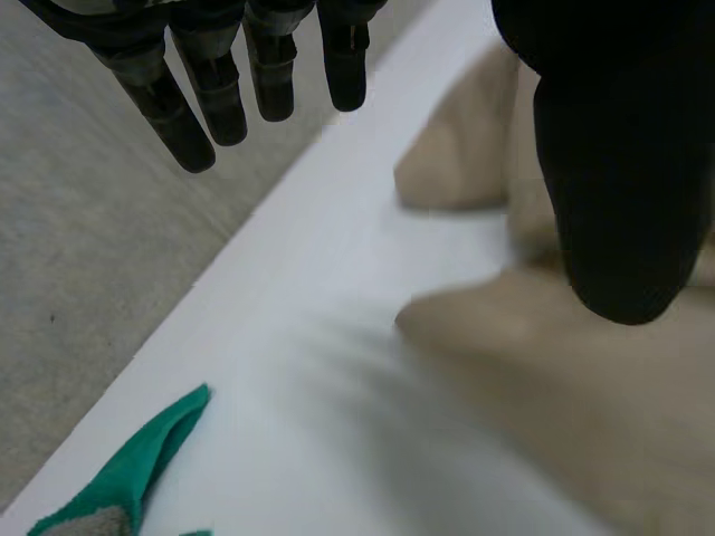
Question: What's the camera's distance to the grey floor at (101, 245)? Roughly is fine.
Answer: 51 centimeters

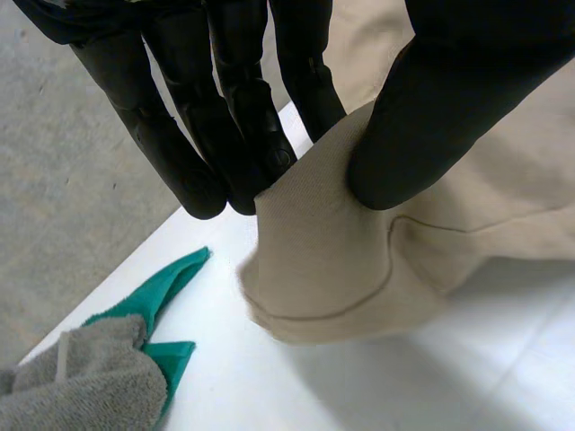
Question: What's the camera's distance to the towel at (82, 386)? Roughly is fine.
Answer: 27 centimeters

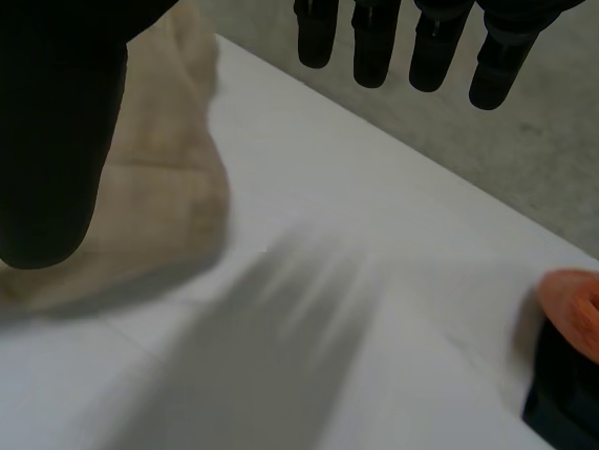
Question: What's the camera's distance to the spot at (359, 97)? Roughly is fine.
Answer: 67 centimeters

